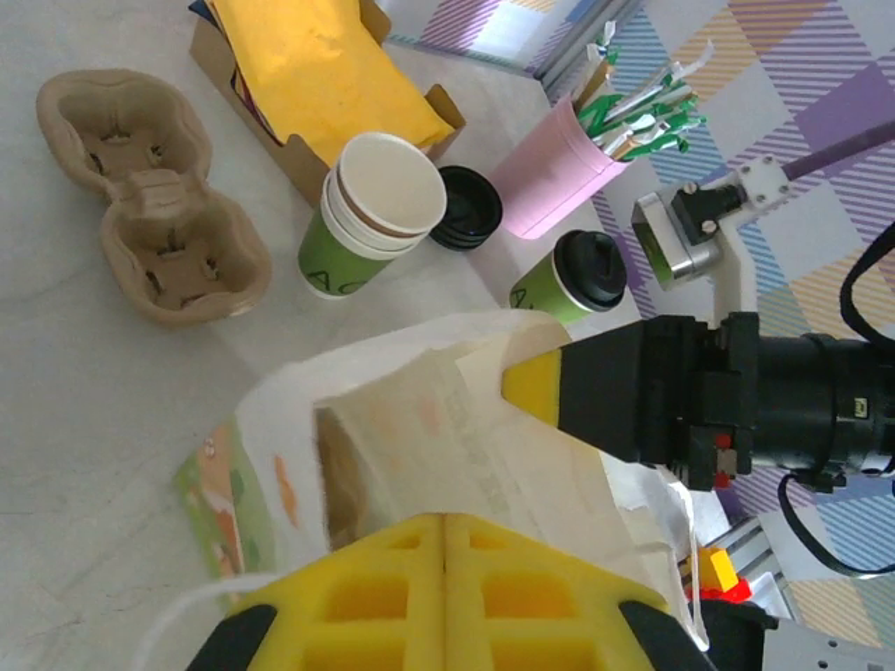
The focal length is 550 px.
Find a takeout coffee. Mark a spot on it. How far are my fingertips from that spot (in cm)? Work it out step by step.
Where the fingertips would meet: at (444, 545), depth: about 9.3 cm
Takeout coffee: at (575, 280), depth: about 53.1 cm
Forward = object depth - fingertip depth = 53.1 - 9.3 = 43.8 cm
Right of the fingertips: about 13.0 cm
Down from the fingertips: about -9.0 cm
Straight-line distance = sqrt(forward^2 + right^2 + down^2) = sqrt(43.8^2 + 13.0^2 + (-9.0)^2) = 46.6 cm
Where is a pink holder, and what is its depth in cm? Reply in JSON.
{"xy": [554, 174], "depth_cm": 60.1}
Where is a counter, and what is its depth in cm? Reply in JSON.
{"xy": [84, 385], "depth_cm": 37.6}
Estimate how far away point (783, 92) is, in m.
0.652
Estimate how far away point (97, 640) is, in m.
0.329
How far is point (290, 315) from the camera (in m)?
0.480
